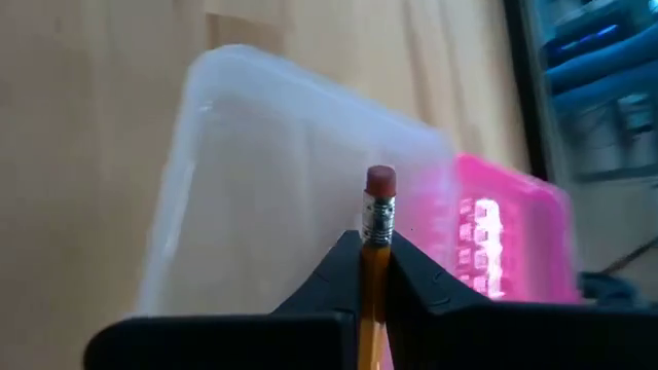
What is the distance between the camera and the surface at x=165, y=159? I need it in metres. 0.132
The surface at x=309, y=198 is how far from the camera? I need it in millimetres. 168
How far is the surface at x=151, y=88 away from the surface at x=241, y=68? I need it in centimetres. 4.0
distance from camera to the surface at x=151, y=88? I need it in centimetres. 13.2
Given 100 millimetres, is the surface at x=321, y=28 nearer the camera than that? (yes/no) no
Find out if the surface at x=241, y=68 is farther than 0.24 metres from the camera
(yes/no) no
